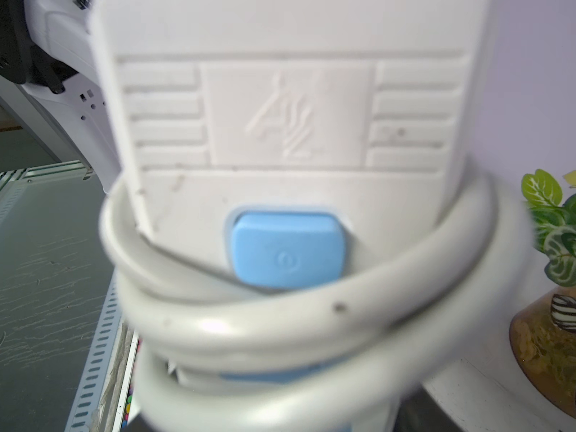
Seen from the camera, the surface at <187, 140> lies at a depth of 1.7 inches.
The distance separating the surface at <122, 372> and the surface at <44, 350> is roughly 6.2 inches.
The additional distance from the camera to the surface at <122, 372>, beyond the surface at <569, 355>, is 3.9 inches.
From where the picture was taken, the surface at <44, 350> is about 16.6 inches away.
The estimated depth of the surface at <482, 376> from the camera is 14.2 inches.
